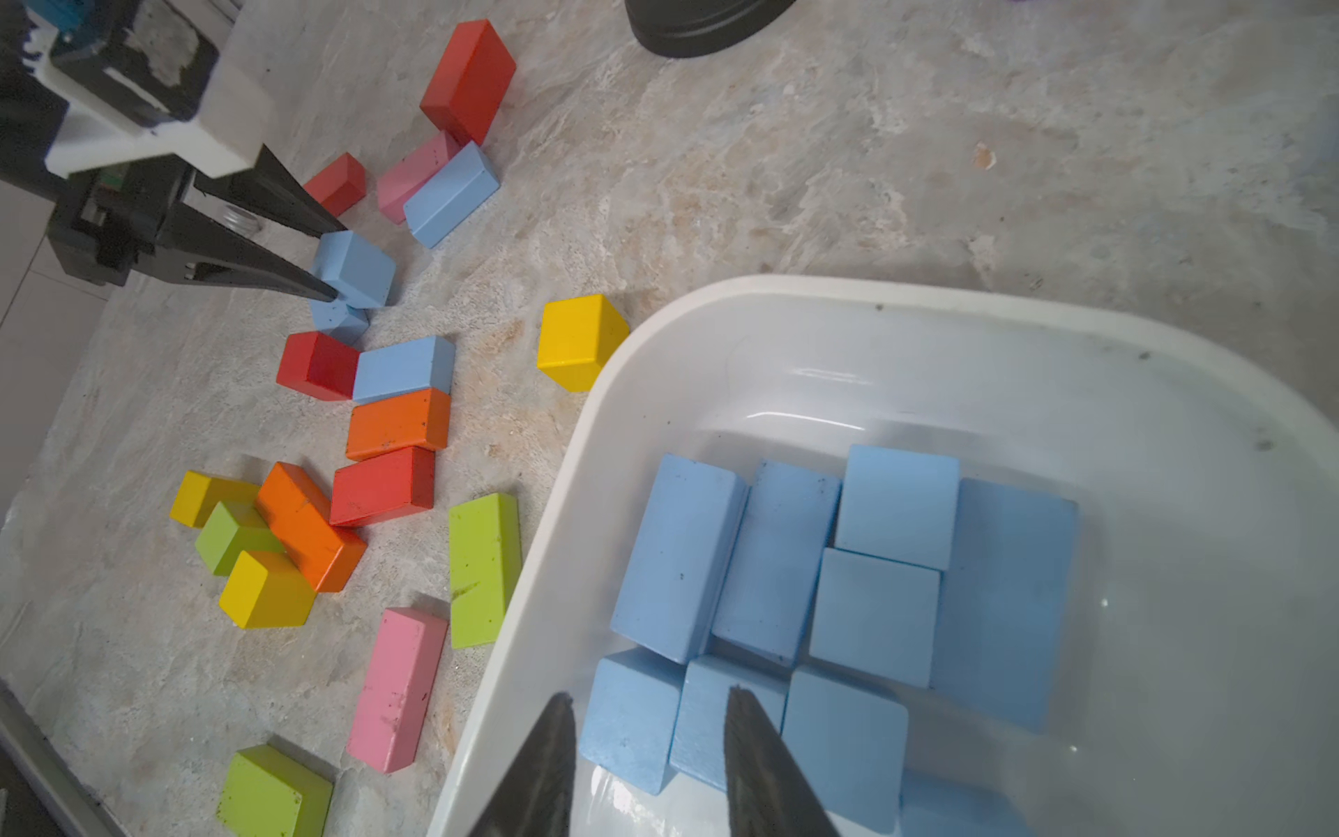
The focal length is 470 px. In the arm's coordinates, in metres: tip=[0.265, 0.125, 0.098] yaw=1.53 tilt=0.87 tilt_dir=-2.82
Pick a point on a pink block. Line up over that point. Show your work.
Pink block: pixel (406, 652)
Spot straight below the gripper: (746, 671)
Gap right in the image ≈ -0.155 m
Gap up in the image ≈ 0.002 m
Image right, in the arm's axes = (cos(yaw), sin(yaw)) = (cos(1.53), sin(1.53)) = (0.041, 0.999)
Image up, in the arm's axes = (-sin(yaw), cos(yaw)) = (-0.999, 0.041)
Move = gap right * image right + gap up * image up = -0.155 * (0.041, 0.999) + 0.002 * (-0.999, 0.041) = (-0.008, -0.155) m
Goal = tip + move = (0.265, 0.125) + (-0.008, -0.155) = (0.257, -0.030) m
Length of the move = sqrt((-0.008)^2 + (-0.155)^2) = 0.155 m
Lined up before the move (within 0.02 m)? 0.155 >= 0.02, so no
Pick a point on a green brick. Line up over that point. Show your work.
Green brick: pixel (485, 524)
Spot straight below the gripper: (746, 671)
Gap right in the image ≈ -0.115 m
Gap up in the image ≈ 0.054 m
Image right, in the arm's axes = (cos(yaw), sin(yaw)) = (cos(1.53), sin(1.53)) = (0.041, 0.999)
Image up, in the arm's axes = (-sin(yaw), cos(yaw)) = (-0.999, 0.041)
Move = gap right * image right + gap up * image up = -0.115 * (0.041, 0.999) + 0.054 * (-0.999, 0.041) = (-0.059, -0.113) m
Goal = tip + move = (0.265, 0.125) + (-0.059, -0.113) = (0.206, 0.012) m
Length of the move = sqrt((-0.059)^2 + (-0.113)^2) = 0.127 m
Lined up before the move (within 0.02 m)? 0.127 >= 0.02, so no
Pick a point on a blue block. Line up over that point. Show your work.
Blue block: pixel (694, 507)
Spot straight below the gripper: (746, 671)
Gap right in the image ≈ -0.008 m
Gap up in the image ≈ 0.050 m
Image right, in the arm's axes = (cos(yaw), sin(yaw)) = (cos(1.53), sin(1.53)) = (0.041, 0.999)
Image up, in the arm's axes = (-sin(yaw), cos(yaw)) = (-0.999, 0.041)
Move = gap right * image right + gap up * image up = -0.008 * (0.041, 0.999) + 0.050 * (-0.999, 0.041) = (-0.050, -0.006) m
Goal = tip + move = (0.265, 0.125) + (-0.050, -0.006) = (0.215, 0.119) m
Length of the move = sqrt((-0.050)^2 + (-0.006)^2) = 0.050 m
Lined up before the move (within 0.02 m)? 0.050 >= 0.02, so no
